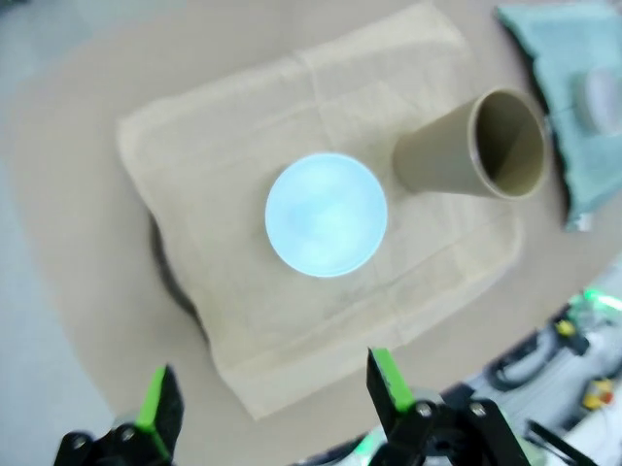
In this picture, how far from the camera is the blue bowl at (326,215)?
0.330 m
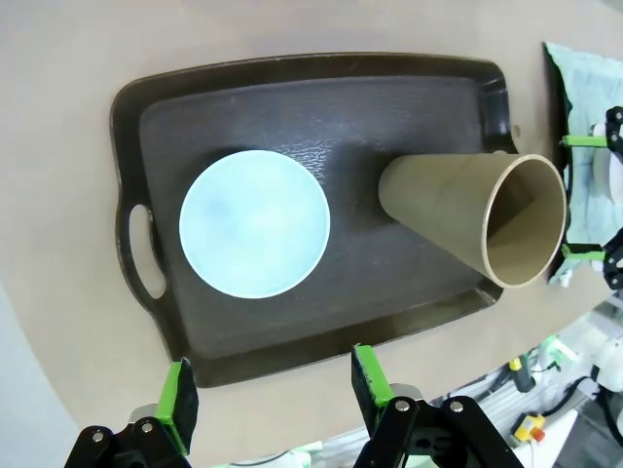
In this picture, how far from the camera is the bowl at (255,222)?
0.269 m
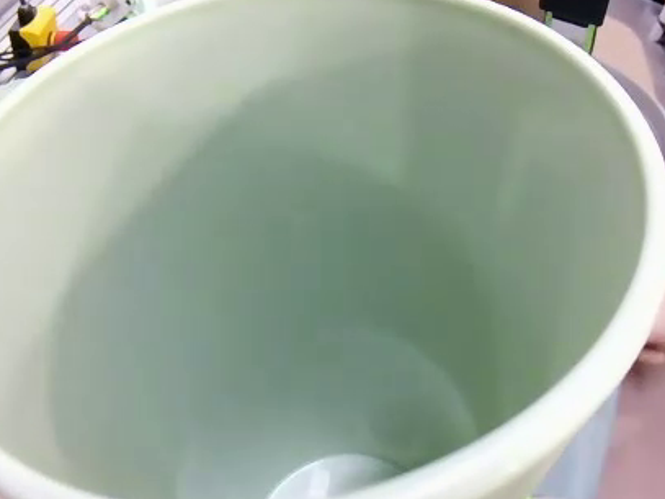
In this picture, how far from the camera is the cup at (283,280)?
0.142 m
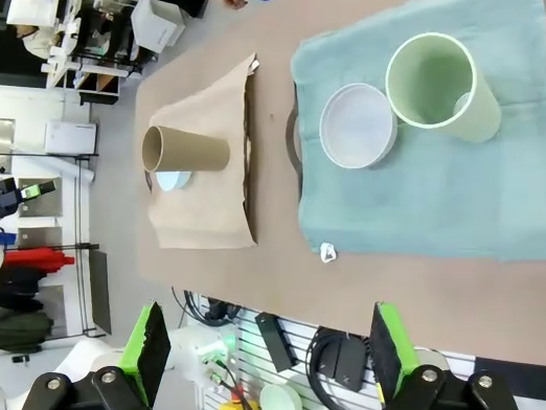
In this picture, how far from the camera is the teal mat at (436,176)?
0.449 m
